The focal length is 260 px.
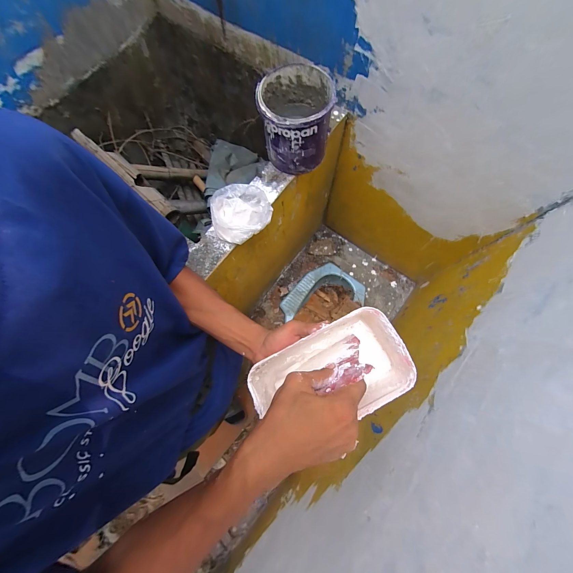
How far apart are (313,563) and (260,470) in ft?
2.080

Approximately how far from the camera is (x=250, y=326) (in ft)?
1.346

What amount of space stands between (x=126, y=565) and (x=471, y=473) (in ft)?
1.519

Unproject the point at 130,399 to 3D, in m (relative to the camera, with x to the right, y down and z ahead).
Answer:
(-0.164, 0.119, 0.276)

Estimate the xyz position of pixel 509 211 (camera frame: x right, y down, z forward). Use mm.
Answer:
(655, -220, 769)

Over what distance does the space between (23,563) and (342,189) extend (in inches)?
49.94

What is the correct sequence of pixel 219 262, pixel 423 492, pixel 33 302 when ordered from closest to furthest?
pixel 33 302 → pixel 423 492 → pixel 219 262

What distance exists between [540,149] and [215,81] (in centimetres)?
115.8

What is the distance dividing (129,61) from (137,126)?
0.212m

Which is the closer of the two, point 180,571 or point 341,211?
point 180,571

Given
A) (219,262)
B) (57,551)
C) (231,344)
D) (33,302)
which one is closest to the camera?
(33,302)

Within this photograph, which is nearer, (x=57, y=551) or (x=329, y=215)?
(x=57, y=551)

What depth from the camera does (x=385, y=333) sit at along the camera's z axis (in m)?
0.335

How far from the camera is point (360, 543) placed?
516 mm

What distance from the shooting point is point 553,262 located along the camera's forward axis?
0.563 metres

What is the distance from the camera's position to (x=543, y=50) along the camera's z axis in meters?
0.489

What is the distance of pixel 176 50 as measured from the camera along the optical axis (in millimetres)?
1071

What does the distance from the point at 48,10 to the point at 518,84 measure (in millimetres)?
1225

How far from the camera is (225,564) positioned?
116.3cm

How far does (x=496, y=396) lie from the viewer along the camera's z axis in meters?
0.454

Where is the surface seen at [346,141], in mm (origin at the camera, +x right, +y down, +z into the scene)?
(213, -518, 934)

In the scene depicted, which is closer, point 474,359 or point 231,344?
point 231,344

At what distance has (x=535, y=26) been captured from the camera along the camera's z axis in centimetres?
46.7
